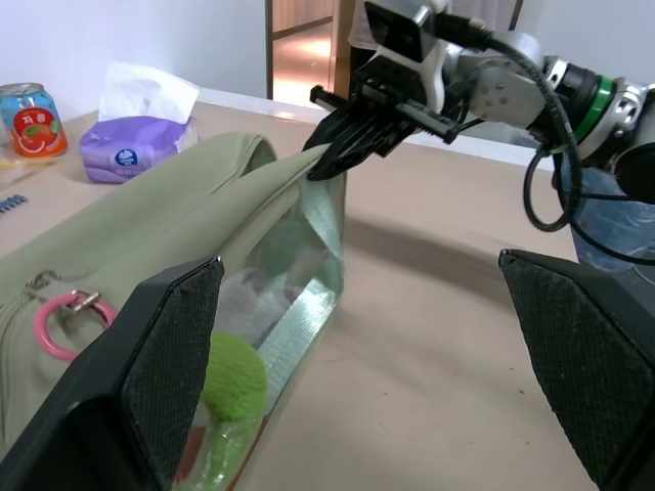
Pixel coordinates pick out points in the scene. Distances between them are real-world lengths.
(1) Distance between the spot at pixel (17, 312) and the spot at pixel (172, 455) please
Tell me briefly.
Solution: roughly 122 mm
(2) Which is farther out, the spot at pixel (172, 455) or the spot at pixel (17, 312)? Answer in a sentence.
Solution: The spot at pixel (17, 312) is farther.
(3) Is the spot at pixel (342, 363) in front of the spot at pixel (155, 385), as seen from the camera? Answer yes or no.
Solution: no
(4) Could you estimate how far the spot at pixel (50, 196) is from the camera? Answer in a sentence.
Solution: It's 469 mm away.
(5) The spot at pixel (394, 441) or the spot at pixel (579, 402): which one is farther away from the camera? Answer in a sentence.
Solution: The more distant is the spot at pixel (394, 441).
